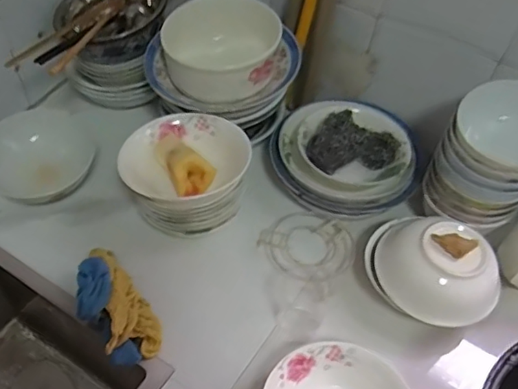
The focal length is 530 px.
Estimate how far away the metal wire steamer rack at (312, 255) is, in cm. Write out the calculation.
Edges: (257, 244), (354, 245)
Real size ≈ 12.3 cm
Size in pixels = sqrt((354 - 257)^2 + (245 - 244)^2) = 97 px
Distance from the camera = focal length * real size / size in pixels = 530 * 12.3 / 97 = 67.2 cm
